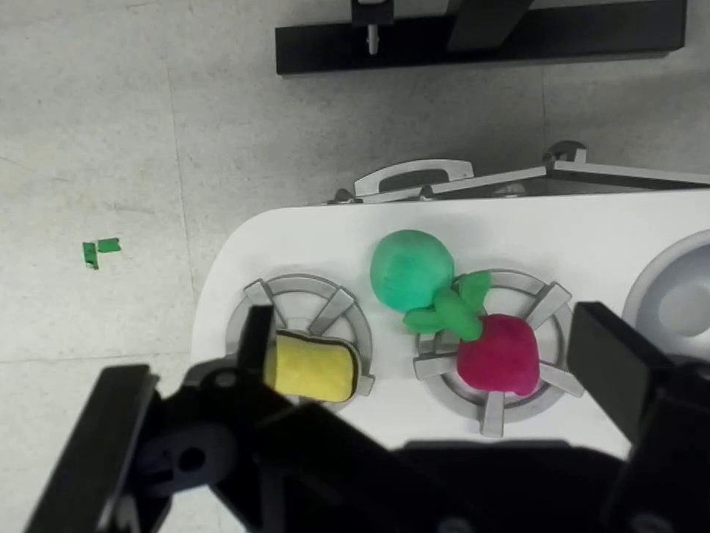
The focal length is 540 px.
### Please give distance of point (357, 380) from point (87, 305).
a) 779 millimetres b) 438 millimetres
a

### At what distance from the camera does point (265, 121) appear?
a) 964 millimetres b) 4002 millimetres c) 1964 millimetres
a

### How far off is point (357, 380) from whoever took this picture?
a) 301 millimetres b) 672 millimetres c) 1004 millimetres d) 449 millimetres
d

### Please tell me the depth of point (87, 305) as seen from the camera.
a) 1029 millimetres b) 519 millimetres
a

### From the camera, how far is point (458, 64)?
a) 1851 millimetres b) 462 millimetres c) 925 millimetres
c

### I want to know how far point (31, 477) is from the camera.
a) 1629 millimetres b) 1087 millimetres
b

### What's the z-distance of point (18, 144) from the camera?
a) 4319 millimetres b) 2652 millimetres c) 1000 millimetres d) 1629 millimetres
c

